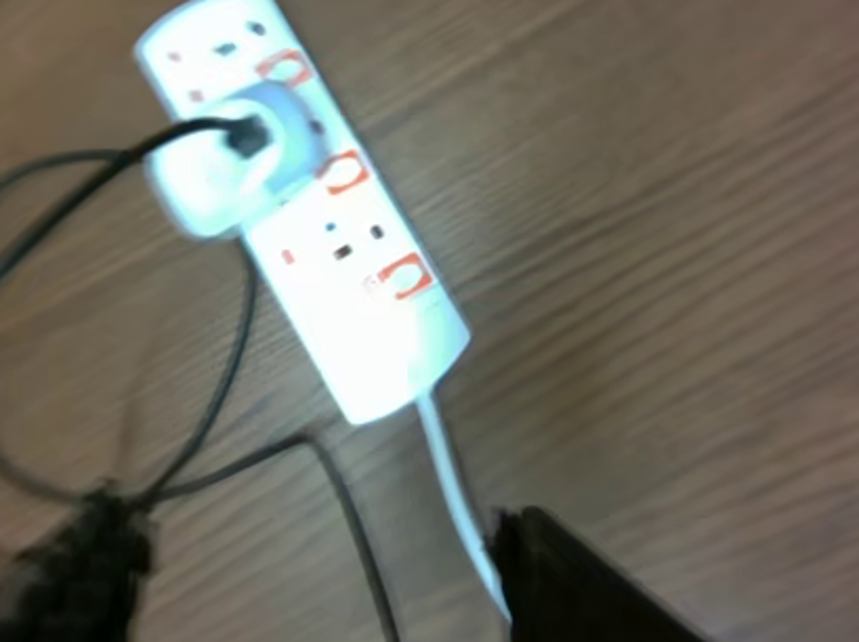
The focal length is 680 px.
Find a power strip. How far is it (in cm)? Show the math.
Location: (332, 246)
Opposite edges: (242, 235), (370, 160)
Size in pixels = sqrt((370 - 242)^2 + (235 - 160)^2) = 148 px
True size: about 6.7 cm
Depth = focal length * true size / size in pixels = 680 * 6.7 / 148 = 30.8 cm
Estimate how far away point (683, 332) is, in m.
0.305
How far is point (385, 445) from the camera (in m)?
0.325
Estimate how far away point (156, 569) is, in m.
0.342
